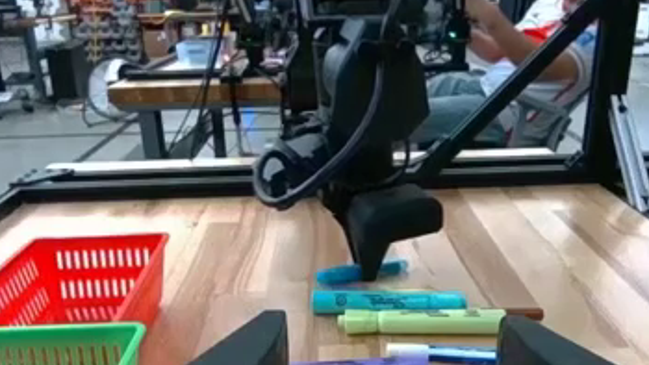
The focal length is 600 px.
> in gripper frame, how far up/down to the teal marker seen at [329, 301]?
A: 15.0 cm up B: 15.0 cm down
B
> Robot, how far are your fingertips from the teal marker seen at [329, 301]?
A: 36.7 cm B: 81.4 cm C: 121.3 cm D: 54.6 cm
A
